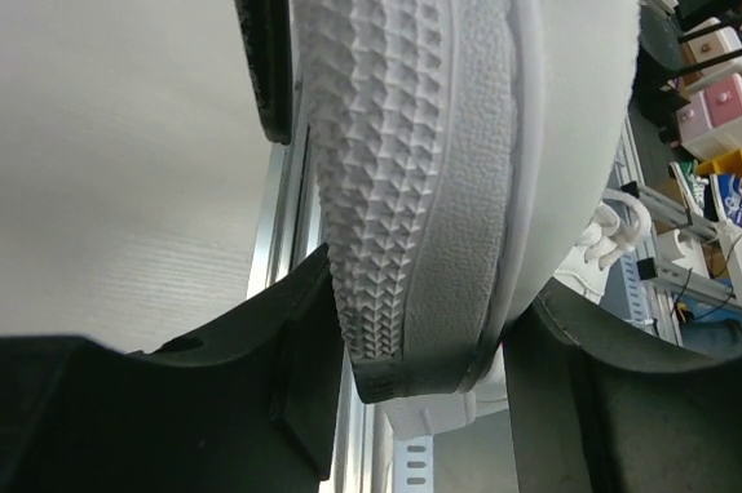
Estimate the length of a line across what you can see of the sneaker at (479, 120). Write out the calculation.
Actual size ≈ 4.4 cm
Endpoints: (312, 140), (625, 103)
Apparent size = √((625 − 312)² + (140 − 103)²) = 315 px
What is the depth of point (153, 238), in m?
0.33
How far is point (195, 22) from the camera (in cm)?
42.0
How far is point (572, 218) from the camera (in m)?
0.08
